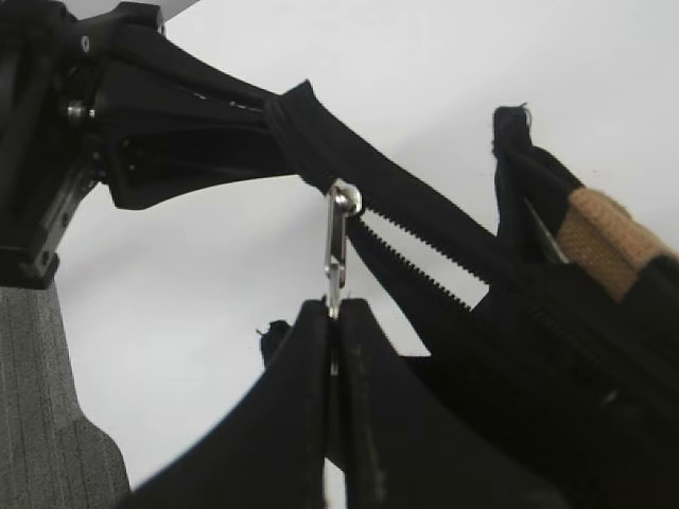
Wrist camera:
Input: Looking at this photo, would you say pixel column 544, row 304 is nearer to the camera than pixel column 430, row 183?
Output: yes
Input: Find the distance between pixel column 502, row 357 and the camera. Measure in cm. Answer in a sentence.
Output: From the viewpoint of this photo, pixel column 502, row 357 is 12.7 cm away.
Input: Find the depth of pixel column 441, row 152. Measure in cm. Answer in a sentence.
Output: The estimated depth of pixel column 441, row 152 from the camera is 37.8 cm.
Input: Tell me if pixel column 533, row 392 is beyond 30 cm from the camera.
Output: no
